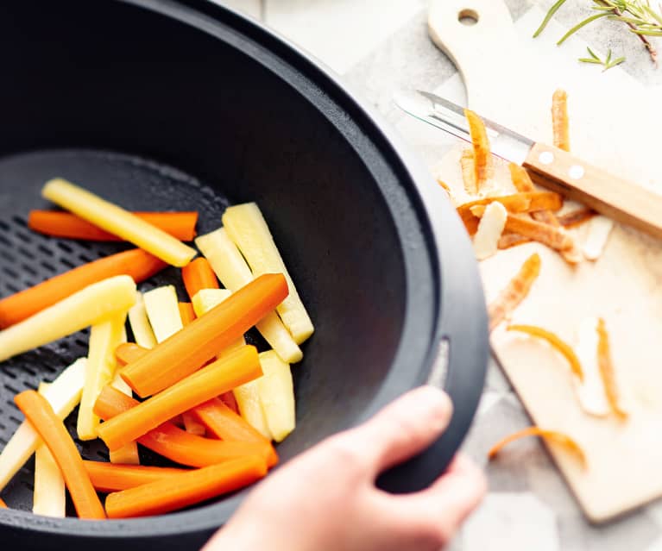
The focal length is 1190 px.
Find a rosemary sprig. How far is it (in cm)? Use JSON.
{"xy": [602, 62], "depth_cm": 85.1}
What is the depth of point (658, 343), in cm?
76.7
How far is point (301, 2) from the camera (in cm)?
93.7
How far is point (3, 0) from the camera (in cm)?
86.9
